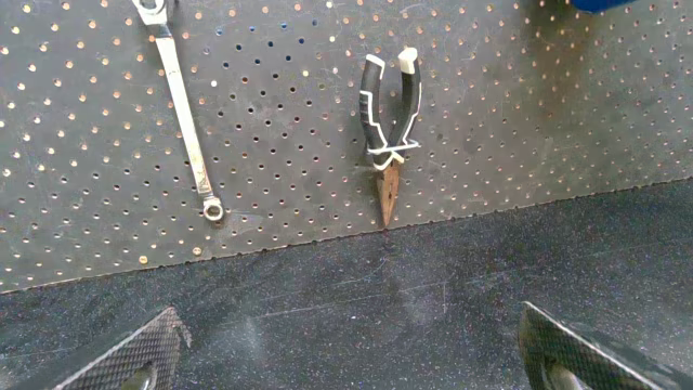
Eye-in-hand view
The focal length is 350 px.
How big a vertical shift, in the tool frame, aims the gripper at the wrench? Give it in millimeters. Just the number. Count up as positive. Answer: 78
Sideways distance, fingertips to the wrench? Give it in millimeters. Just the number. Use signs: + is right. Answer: -142
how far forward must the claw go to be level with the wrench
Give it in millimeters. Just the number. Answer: 202
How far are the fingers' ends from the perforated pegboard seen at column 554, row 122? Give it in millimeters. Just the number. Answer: 364
